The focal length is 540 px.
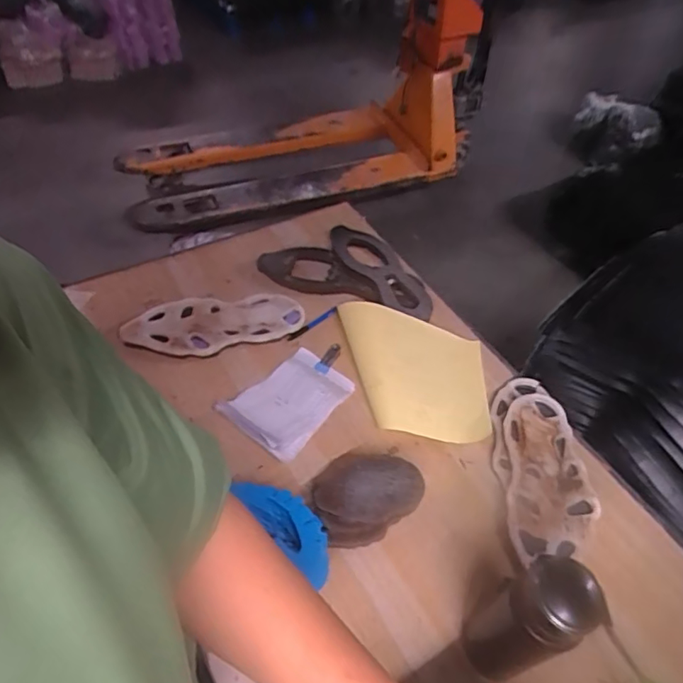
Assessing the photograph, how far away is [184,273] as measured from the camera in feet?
3.262

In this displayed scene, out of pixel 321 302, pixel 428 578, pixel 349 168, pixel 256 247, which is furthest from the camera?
pixel 349 168

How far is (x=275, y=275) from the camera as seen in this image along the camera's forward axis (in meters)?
1.006

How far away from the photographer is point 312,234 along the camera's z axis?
111.6 centimetres

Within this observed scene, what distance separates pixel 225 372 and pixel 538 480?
491 millimetres

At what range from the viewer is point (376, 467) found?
691 mm

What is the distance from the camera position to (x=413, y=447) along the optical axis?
80.2cm

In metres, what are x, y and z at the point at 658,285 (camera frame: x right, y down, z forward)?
(0.637, -0.112, 1.089)

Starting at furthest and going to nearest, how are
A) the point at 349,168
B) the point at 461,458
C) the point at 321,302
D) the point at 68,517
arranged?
the point at 349,168
the point at 321,302
the point at 461,458
the point at 68,517

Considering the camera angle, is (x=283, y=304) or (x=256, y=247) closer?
(x=283, y=304)

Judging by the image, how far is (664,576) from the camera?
71.3 cm

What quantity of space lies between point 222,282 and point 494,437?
21.49 inches

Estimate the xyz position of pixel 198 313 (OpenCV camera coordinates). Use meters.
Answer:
(-0.240, -0.047, 0.906)

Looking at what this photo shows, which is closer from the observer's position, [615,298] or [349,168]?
[615,298]

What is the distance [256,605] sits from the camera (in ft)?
1.099

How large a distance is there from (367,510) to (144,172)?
6.662ft

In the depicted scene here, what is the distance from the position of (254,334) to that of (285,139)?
1.777 m

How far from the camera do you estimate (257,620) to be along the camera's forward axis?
0.334 meters

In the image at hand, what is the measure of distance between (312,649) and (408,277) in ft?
2.424

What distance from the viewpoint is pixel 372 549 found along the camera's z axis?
699 millimetres

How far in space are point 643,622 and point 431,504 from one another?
28.6 cm

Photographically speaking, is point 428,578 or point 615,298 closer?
point 428,578

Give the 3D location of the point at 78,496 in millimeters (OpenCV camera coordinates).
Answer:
(-105, 62, 217)
